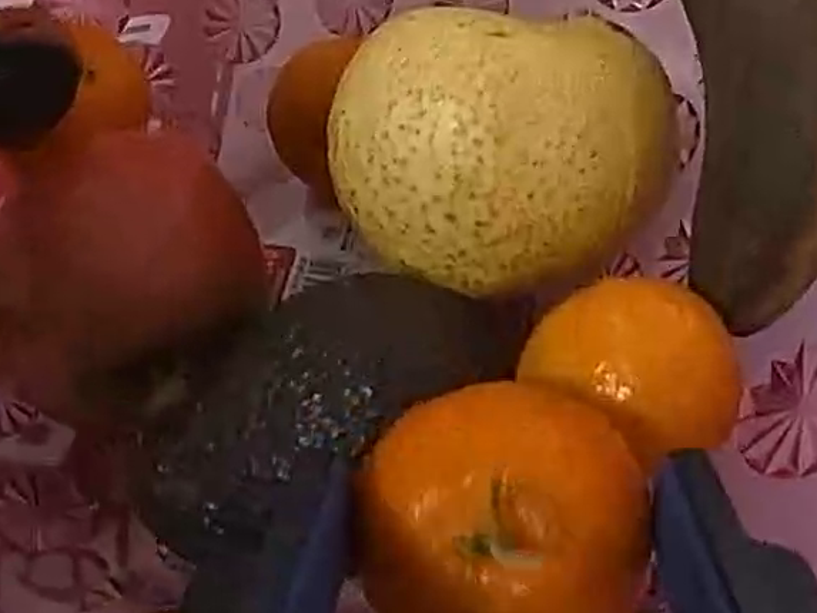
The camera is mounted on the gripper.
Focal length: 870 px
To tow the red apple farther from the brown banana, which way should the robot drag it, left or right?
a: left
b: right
a
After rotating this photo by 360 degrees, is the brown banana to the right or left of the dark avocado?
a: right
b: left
a
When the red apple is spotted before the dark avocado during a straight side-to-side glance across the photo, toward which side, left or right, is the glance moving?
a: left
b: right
b
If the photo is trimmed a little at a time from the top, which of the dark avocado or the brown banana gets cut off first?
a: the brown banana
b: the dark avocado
a
